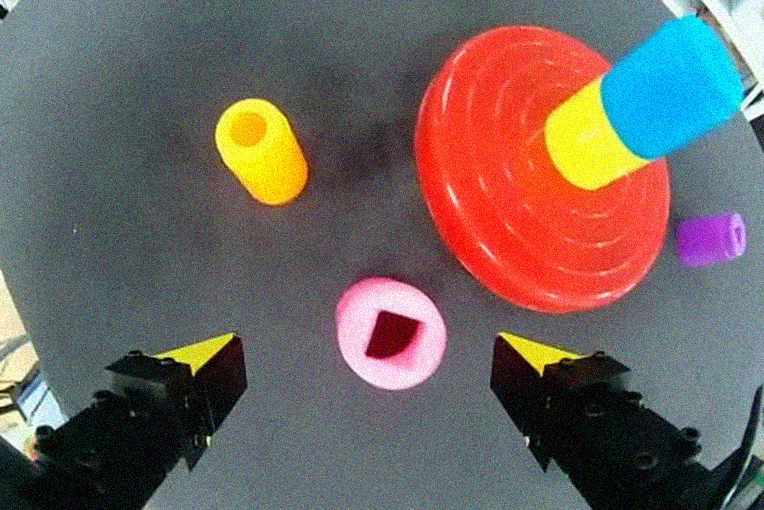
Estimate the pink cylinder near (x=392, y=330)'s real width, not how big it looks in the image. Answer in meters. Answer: The real-world width of the pink cylinder near (x=392, y=330) is close to 0.034 m.
